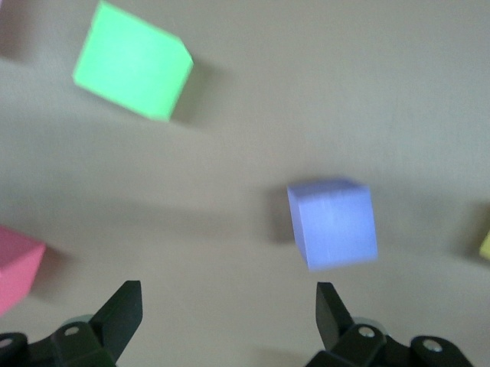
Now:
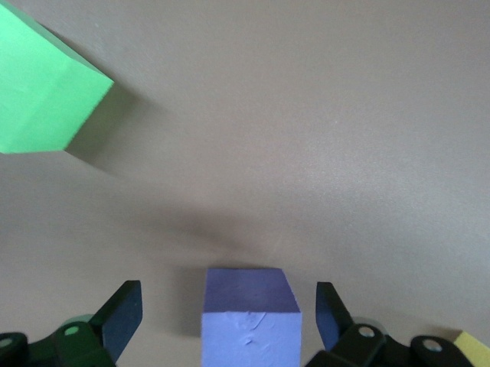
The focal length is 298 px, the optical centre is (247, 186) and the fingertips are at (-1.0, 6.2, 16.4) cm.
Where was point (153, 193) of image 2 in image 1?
[236, 138]
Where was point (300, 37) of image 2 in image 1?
out of view
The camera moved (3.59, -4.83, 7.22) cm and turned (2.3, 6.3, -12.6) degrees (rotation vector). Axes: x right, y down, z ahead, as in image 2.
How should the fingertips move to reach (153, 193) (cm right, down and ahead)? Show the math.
Same point in image 1: (236, 138)
Lens distortion: small
With the camera's turn undone = (236, 138) rotated by (-2.3, -6.3, 12.6) degrees = (213, 145)
Shift in x = 213 − 153 = 60 px
Pixels from centre = 213 − 247 = -34 px
Depth = (focal length × move right − pixels from centre × move ahead) ÷ shift = (298 × 3.59 − (-34) × 7.22) ÷ 60 = (1069.82 − (-245.48)) ÷ 60 = 1315.3 ÷ 60 = 21.9 cm
Right of the camera = (x − centre x) × depth ÷ focal length = (153 − 247) × 21.9 ÷ 298 = -6.9 cm
Down from the camera = (y − centre y) × depth ÷ focal length = (193 − 186) × 21.9 ÷ 298 = 0.5 cm
From the fingertips = (right, down, depth) − fingertips = (-6.9, 0.5, 21.9) − (-1.0, 6.2, 16.4) = (-5.9, -5.7, 5.5) cm
Is that point where the fingertips would close? no
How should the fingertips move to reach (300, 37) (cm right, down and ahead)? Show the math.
Same point in image 1: out of view, so can't triangulate
Estimated depth ≈ 20.7 cm
Right of the camera ≈ 3.7 cm
Down from the camera ≈ -10.5 cm
From the fingertips = (right, down, depth) − fingertips = (3.7, -10.5, 20.7) − (-1.0, 6.2, 16.4) = (4.7, -16.7, 4.3) cm
Is that point where the fingertips would close? no
